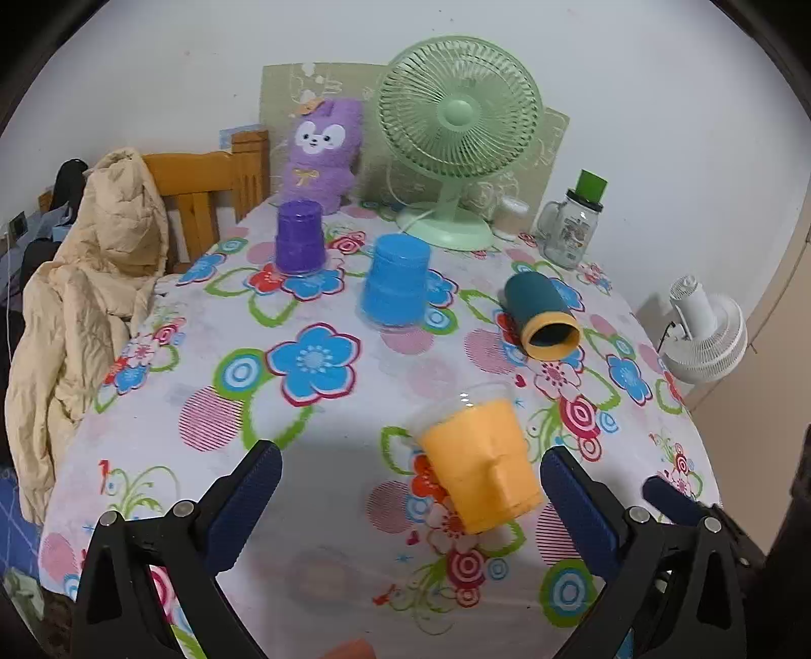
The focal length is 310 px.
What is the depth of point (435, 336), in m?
0.317
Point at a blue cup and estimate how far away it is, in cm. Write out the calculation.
Position in the image: (395, 294)
Edge pixels: (388, 327), (407, 234)
Span in pixels = sqrt((407 - 388)**2 + (327 - 234)**2) = 95 px
Actual span ~ 9.2 cm
Distance = focal length * actual span / span in pixels = 310 * 9.2 / 95 = 30.0 cm
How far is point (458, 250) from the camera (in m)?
0.471
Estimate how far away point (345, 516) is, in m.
0.181
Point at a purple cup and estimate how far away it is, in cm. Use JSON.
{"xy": [299, 236], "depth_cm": 31.9}
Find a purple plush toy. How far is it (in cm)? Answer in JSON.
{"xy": [325, 143], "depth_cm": 41.9}
